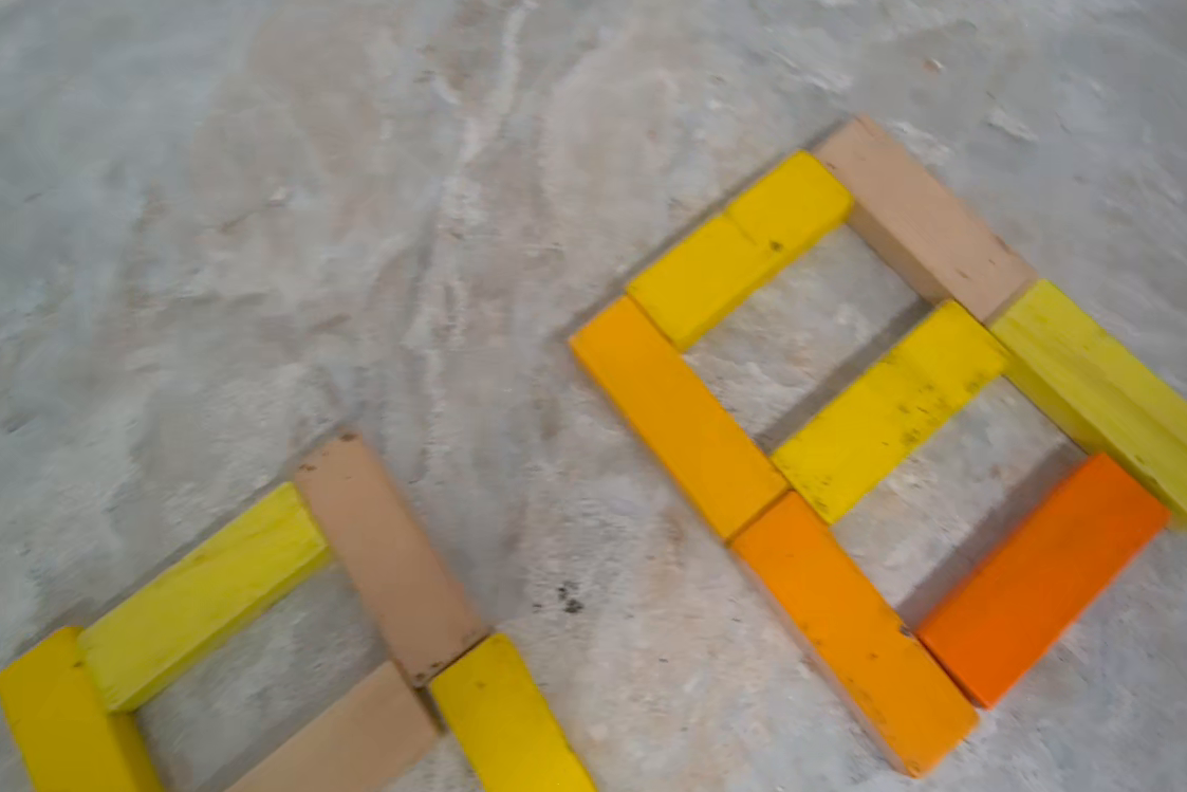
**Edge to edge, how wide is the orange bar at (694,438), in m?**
0.029

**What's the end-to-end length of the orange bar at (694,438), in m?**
0.088

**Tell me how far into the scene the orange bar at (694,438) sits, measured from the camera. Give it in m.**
0.251

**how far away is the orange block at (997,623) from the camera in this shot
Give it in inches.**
8.8

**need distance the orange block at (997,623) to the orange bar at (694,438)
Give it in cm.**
11.0

